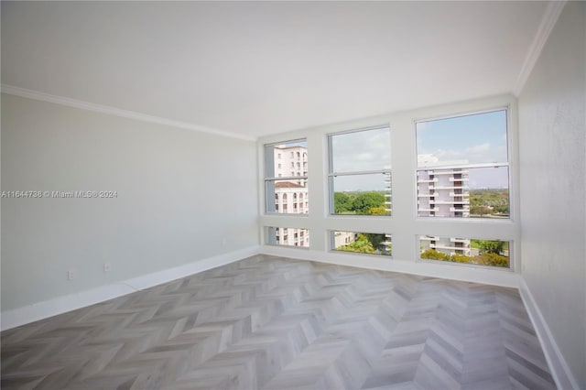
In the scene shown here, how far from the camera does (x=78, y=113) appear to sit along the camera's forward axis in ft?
11.7

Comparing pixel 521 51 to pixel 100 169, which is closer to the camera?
pixel 521 51

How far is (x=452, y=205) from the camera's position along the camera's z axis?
421cm

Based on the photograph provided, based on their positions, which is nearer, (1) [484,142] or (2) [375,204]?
(1) [484,142]

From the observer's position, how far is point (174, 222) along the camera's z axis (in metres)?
4.61

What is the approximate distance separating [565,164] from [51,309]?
5.10 m

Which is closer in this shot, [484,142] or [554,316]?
[554,316]

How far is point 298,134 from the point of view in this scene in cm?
562

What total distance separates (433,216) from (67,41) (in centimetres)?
487

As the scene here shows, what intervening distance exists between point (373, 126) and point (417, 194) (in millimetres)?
1394

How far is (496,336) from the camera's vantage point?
99.6 inches

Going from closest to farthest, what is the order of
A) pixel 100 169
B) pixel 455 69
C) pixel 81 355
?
pixel 81 355 → pixel 455 69 → pixel 100 169

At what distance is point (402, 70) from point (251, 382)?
10.3 ft

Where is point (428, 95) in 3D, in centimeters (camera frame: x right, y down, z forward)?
(183, -134, 369)

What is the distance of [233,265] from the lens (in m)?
5.29

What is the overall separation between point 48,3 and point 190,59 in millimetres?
1002

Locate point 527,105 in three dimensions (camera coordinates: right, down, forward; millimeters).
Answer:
(2532, -962, 2953)

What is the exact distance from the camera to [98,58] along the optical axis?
2.48 m

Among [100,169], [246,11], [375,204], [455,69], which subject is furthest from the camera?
[375,204]

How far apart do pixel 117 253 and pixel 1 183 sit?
1.48 m

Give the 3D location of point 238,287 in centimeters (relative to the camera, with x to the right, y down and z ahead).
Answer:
(-80, 136, 401)

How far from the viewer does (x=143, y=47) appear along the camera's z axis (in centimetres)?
230

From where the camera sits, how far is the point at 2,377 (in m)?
2.13
